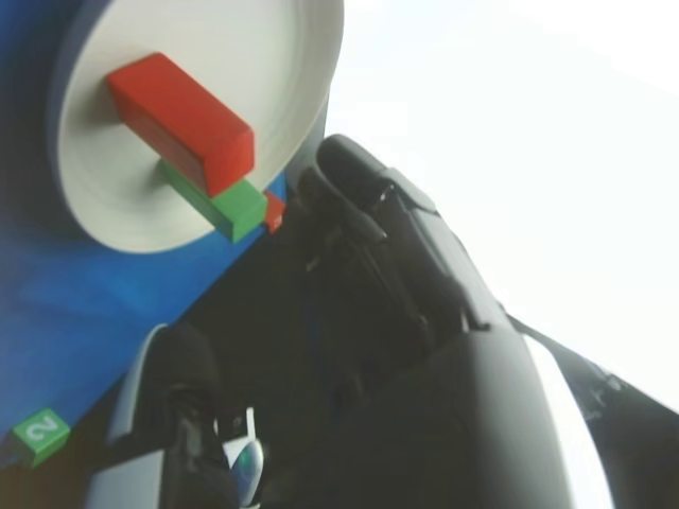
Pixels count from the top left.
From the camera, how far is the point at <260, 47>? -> About 18.9 cm.
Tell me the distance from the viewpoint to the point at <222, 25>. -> About 16.0 cm.
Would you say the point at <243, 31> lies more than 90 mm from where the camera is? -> Yes.
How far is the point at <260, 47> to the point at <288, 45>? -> About 1.9 cm.
